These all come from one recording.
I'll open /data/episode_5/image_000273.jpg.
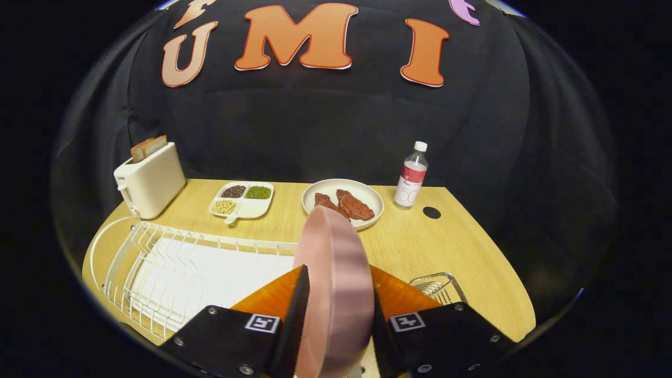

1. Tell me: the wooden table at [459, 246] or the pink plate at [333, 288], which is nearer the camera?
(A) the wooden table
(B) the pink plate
(B) the pink plate
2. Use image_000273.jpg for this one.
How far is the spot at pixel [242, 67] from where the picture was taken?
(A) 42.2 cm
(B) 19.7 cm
(A) 42.2 cm
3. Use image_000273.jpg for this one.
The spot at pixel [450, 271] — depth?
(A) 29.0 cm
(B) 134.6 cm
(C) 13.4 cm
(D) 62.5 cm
(A) 29.0 cm
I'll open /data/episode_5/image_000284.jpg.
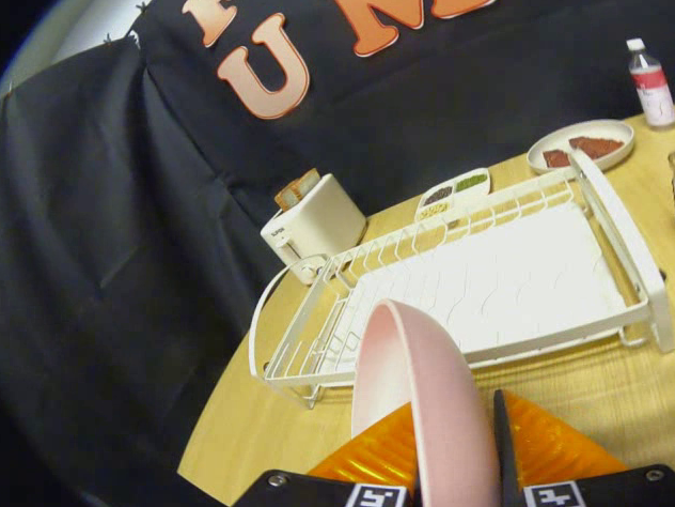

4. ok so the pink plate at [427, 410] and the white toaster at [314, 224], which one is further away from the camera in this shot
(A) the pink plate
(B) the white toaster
(B) the white toaster
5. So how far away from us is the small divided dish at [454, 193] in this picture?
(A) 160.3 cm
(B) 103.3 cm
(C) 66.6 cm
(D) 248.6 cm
(C) 66.6 cm
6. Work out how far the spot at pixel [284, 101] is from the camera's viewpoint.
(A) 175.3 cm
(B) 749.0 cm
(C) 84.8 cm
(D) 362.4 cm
(C) 84.8 cm
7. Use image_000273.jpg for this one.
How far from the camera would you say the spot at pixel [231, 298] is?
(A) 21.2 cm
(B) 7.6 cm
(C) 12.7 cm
(A) 21.2 cm
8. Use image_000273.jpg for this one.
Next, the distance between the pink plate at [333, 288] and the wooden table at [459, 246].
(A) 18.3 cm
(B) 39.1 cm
(B) 39.1 cm
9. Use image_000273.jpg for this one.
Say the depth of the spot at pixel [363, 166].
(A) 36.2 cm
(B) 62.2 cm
(B) 62.2 cm
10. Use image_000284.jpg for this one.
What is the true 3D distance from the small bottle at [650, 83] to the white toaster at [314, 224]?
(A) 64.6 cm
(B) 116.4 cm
(A) 64.6 cm
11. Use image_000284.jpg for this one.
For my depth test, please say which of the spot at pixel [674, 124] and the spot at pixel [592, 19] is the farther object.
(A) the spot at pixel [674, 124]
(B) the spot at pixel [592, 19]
(B) the spot at pixel [592, 19]
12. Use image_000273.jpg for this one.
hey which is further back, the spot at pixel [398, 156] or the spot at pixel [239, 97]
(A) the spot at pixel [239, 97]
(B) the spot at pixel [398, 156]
(B) the spot at pixel [398, 156]
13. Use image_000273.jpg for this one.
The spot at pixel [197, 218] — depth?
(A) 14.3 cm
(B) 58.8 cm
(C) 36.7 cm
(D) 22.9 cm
(C) 36.7 cm
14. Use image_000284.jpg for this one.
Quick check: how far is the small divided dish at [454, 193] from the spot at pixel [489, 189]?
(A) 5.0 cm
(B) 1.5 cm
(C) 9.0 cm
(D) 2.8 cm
(C) 9.0 cm
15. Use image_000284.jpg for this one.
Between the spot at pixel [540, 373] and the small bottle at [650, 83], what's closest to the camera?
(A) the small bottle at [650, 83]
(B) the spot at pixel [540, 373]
(B) the spot at pixel [540, 373]
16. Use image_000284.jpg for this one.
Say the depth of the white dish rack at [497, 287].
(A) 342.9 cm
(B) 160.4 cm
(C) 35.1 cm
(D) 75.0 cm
(C) 35.1 cm
